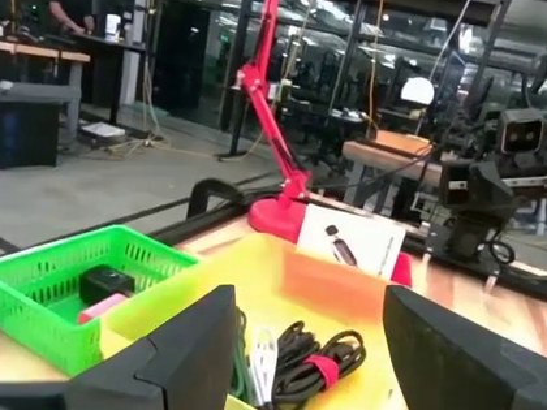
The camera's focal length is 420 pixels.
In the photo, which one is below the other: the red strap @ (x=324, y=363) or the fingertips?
the red strap @ (x=324, y=363)
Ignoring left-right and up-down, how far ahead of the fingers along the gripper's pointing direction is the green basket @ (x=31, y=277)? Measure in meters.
0.223 meters
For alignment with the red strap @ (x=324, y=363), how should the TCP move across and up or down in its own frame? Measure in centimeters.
right by 3.2 centimeters, down by 16.6 centimeters
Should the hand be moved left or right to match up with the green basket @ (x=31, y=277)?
left
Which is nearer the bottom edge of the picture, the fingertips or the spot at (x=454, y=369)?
the spot at (x=454, y=369)
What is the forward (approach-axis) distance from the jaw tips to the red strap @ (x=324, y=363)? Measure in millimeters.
194 millimeters
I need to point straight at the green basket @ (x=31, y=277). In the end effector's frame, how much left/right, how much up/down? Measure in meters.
left by 0.215 meters, down by 0.102 meters
